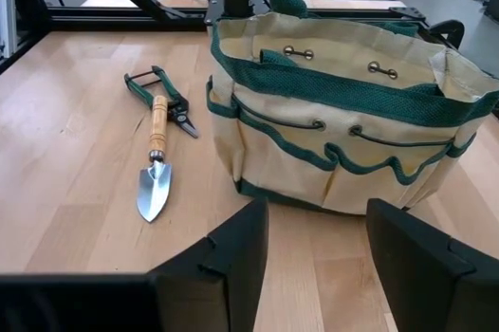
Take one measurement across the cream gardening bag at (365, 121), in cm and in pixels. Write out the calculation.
Actual span ≈ 18.5 cm
Opposite edges: (210, 78), (464, 149)
Apparent span = sqrt((464 - 210)^2 + (149 - 78)^2) = 264 px
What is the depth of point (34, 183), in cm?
30.6
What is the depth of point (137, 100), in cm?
41.7
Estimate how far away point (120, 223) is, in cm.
27.8
